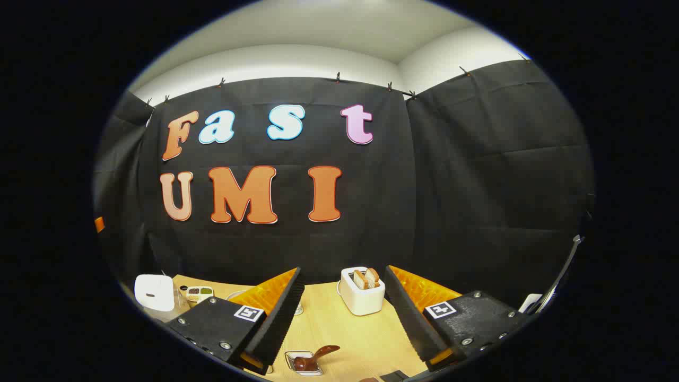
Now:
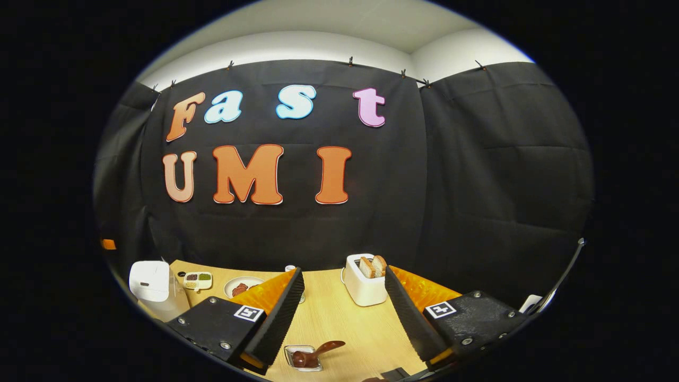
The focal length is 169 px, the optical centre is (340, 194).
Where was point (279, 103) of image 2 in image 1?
[270, 124]
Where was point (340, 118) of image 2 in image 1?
[329, 136]
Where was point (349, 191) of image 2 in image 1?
[340, 208]
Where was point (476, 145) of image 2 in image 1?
[462, 155]
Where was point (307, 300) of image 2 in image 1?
[305, 311]
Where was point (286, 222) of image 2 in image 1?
[281, 239]
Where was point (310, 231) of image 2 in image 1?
[305, 247]
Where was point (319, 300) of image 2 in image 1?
[316, 311]
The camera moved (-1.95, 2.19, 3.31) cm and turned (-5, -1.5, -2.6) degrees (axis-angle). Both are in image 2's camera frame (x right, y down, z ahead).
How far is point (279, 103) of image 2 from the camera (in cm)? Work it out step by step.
Match in image 1: (270, 124)
Lens distortion: too large to triangulate
Depth by eye ≈ 66.2 cm
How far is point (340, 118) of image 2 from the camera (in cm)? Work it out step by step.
Match in image 1: (329, 136)
Lens distortion: too large to triangulate
Depth by eye ≈ 74.5 cm
